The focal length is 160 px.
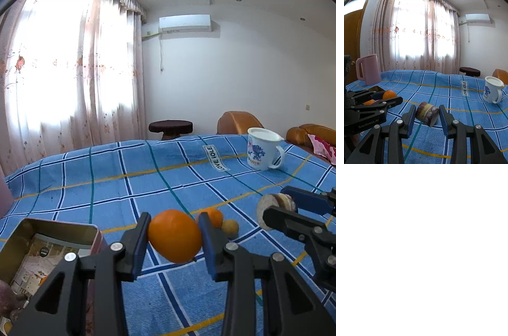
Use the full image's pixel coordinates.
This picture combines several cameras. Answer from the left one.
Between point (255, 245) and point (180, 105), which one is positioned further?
point (180, 105)

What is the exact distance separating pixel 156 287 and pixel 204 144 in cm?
36.5

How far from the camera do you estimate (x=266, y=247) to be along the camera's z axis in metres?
0.159

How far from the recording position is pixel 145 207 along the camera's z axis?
0.836 ft

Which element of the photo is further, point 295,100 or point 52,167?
point 295,100

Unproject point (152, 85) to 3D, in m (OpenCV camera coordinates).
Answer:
(-0.257, -1.337, 2.302)

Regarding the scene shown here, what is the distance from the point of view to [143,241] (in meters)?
0.085

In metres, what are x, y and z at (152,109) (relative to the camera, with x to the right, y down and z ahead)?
(-0.264, -0.951, 2.462)

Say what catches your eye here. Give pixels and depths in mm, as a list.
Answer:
- checked blue cloth [153, 186]: 316 mm

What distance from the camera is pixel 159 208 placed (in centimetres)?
25.4

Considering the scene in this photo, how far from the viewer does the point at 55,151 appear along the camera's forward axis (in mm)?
978

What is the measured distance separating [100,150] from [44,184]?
0.576 feet

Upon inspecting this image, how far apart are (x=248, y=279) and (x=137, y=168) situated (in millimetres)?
337

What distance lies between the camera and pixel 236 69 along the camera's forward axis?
6.254 ft

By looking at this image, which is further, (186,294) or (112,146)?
(112,146)

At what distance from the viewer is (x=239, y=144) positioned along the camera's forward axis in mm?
445

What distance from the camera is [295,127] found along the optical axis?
197.4cm

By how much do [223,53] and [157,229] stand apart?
2652mm
